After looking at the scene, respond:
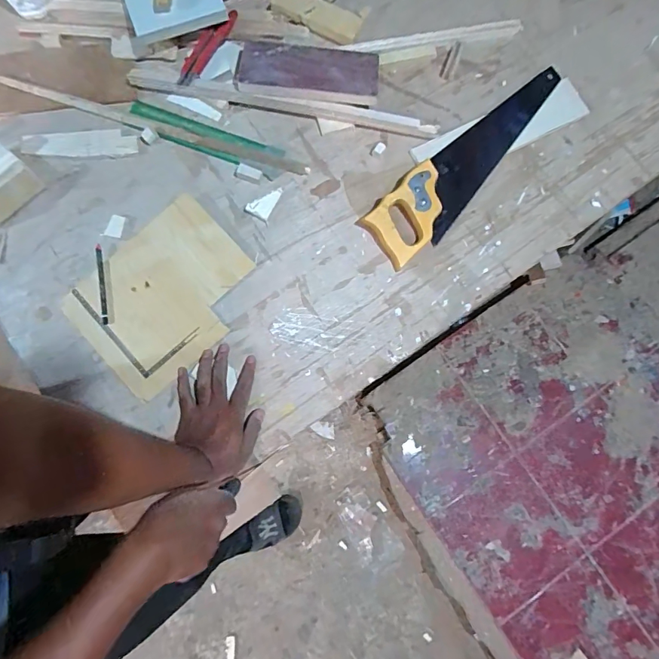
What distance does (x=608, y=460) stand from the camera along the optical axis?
3.837ft

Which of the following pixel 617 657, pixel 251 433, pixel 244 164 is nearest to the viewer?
pixel 251 433

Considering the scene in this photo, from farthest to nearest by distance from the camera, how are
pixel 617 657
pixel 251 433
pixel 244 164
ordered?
pixel 617 657, pixel 244 164, pixel 251 433

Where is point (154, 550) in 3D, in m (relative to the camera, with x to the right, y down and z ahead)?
(-0.165, 0.209, 0.396)

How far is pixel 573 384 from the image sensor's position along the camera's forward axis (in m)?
1.210

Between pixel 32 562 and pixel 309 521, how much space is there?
2.910 ft

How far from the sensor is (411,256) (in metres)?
0.624

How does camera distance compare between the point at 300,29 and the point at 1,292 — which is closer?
the point at 1,292

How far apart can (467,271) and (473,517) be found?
784 millimetres

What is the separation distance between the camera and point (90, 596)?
362mm

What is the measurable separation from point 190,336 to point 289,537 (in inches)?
33.16

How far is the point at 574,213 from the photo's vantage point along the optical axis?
656 mm

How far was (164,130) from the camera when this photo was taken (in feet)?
2.174

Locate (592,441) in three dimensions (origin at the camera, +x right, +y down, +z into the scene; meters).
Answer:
(0.738, 0.314, 1.180)

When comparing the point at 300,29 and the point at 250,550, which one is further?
the point at 250,550

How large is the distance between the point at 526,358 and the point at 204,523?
1053 millimetres

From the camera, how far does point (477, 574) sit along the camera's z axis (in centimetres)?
109.6

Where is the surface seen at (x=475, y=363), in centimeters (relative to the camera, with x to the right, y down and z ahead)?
(42.3, 9.7, 121.8)

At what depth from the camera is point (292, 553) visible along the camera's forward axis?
3.930ft

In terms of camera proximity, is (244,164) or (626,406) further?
(626,406)

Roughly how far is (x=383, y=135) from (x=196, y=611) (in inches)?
50.42

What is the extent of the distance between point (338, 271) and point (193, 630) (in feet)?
3.691

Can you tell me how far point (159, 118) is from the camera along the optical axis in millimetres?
671
